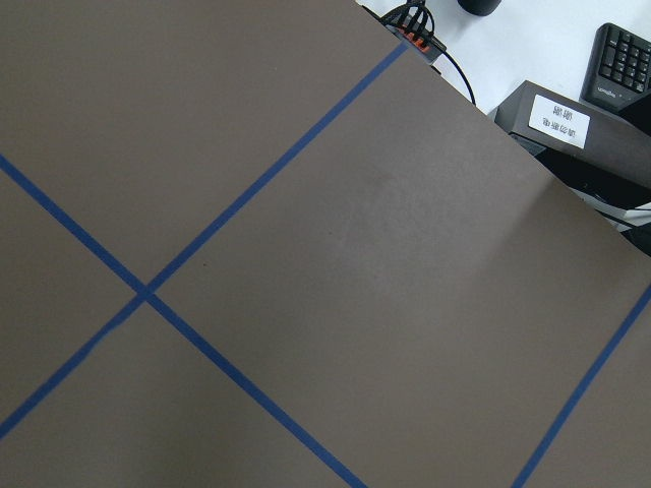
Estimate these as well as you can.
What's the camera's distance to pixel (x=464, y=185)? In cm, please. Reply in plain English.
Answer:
Pixel (x=464, y=185) lies at roughly 52.4 centimeters from the camera.
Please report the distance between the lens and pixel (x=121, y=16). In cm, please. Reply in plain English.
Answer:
Pixel (x=121, y=16) is at a depth of 50.2 centimeters.
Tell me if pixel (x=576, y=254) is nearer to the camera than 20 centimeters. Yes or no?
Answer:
No.
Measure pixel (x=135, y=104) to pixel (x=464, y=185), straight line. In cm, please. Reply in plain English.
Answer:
The actual distance between pixel (x=135, y=104) and pixel (x=464, y=185) is close to 36.2 centimeters.
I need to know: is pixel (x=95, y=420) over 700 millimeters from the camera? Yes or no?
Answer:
No.
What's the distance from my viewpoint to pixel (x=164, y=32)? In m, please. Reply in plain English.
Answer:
The depth of pixel (x=164, y=32) is 0.506 meters.
